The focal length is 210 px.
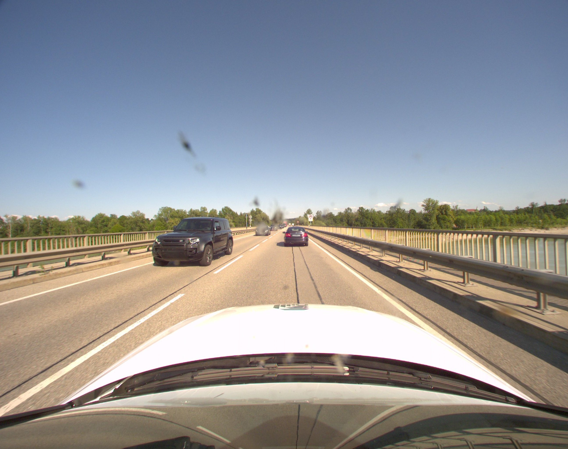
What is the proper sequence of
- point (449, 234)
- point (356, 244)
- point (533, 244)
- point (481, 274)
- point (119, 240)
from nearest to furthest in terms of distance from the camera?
point (481, 274) < point (533, 244) < point (449, 234) < point (119, 240) < point (356, 244)

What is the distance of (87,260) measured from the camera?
839 cm

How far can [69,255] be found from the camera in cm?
685

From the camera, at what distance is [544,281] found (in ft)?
9.48

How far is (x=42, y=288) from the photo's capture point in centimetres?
515

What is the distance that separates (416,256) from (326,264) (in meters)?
3.08

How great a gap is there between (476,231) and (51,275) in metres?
11.7

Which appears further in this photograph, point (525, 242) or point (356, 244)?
point (356, 244)

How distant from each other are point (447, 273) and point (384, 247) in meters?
2.36

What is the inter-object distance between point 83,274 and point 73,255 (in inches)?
35.6

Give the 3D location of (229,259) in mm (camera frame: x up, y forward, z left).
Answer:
(-1590, 9494, 2610)

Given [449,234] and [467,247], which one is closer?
[467,247]

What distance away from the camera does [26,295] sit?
15.3 ft

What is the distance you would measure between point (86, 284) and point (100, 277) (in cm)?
79

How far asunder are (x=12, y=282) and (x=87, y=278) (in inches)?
52.5

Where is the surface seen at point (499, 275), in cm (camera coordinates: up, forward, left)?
(-84, 347, -345)

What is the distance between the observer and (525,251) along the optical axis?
4.40m

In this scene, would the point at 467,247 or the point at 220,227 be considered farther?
the point at 220,227

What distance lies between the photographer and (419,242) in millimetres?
8058

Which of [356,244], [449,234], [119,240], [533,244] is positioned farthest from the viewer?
[356,244]

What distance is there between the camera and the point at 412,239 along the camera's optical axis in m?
8.48

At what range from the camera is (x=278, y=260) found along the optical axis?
9177 mm

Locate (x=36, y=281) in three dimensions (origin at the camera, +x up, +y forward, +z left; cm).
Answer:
(-155, 571, 678)
